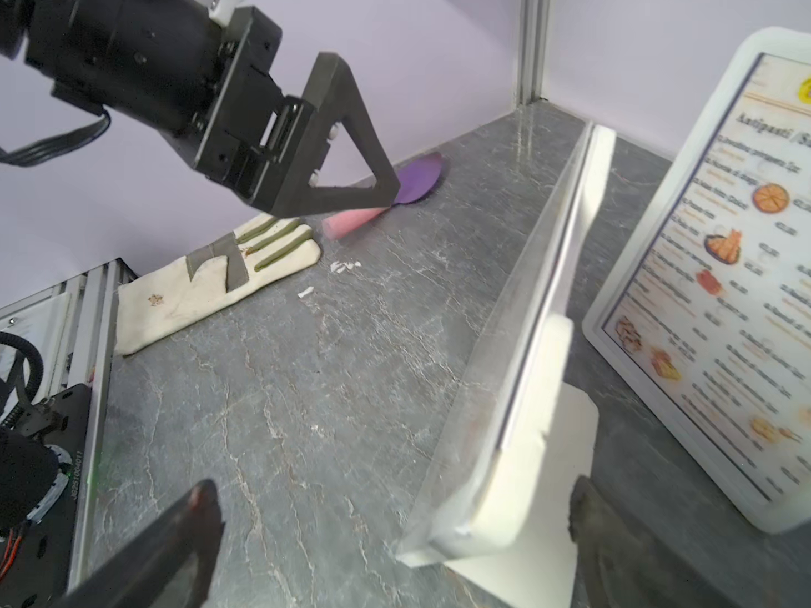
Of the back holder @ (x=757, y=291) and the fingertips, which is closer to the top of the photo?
The back holder @ (x=757, y=291)

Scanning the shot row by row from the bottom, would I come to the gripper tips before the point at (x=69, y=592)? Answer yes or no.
No

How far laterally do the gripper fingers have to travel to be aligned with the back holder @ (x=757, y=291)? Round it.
Right: 20 cm

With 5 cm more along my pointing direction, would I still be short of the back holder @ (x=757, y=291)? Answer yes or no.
Yes

